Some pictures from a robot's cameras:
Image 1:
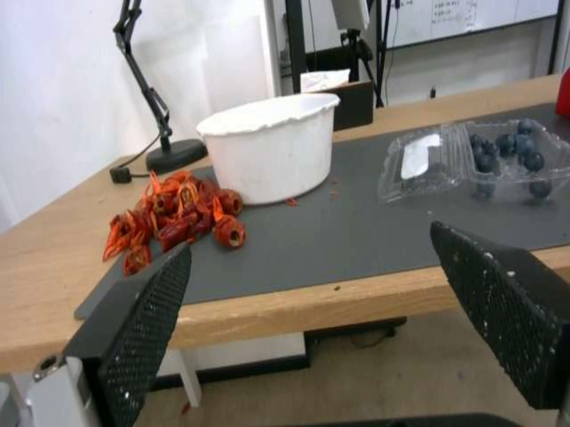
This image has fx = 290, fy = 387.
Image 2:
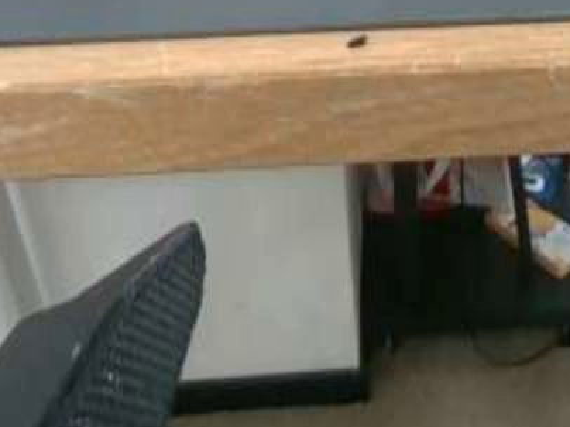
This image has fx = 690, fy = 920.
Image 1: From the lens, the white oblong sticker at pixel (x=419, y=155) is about 399 millimetres away.
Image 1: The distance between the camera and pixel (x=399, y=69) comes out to 2919 millimetres.
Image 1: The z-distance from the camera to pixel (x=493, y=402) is 972 millimetres.
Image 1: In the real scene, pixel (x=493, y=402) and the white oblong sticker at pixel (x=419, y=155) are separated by 931 millimetres, point to point.
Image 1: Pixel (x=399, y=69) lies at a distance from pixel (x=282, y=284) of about 3115 millimetres.
